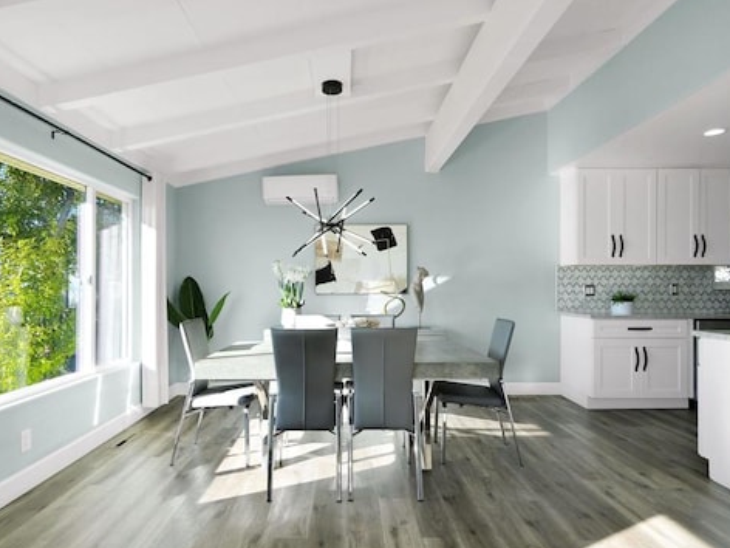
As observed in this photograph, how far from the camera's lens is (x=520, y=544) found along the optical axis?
7.41ft

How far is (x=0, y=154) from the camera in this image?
9.69 ft

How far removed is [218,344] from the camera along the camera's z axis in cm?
544

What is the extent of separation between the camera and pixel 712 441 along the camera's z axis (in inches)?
120

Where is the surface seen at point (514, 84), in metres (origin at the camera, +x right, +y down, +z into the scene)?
(1.31, -1.66, 4.74)

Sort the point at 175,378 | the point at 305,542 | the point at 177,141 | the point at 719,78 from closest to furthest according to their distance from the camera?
1. the point at 305,542
2. the point at 719,78
3. the point at 177,141
4. the point at 175,378

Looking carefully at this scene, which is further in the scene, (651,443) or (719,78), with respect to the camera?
(651,443)

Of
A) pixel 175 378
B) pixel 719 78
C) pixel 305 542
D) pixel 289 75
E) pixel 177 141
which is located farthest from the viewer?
pixel 175 378

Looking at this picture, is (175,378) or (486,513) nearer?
(486,513)

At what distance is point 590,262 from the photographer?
509 centimetres

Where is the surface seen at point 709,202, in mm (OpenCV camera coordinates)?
(3198, -665, 5010)

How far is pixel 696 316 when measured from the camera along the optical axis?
193 inches

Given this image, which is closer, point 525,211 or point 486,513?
point 486,513

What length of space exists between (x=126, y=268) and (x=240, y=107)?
5.71 ft

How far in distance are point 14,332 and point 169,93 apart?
5.80 ft

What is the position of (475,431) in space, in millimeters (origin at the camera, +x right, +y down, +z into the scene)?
(859, 1224, 4098)

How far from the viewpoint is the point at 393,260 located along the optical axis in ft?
17.9

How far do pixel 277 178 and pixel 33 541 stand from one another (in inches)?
147

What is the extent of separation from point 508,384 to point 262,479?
3.18 m

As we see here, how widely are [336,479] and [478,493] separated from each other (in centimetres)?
80

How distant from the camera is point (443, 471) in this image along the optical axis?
3.19m

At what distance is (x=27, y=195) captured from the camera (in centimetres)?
325

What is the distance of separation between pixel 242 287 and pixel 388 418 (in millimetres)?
3080
